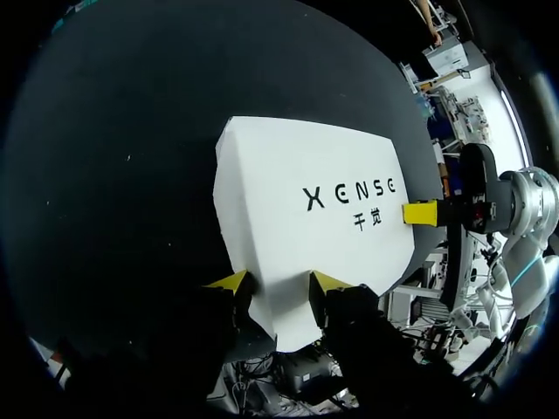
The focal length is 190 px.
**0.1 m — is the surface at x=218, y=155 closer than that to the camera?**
no

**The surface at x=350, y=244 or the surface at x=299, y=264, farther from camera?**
the surface at x=350, y=244

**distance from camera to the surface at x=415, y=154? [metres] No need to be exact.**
around 0.33 m

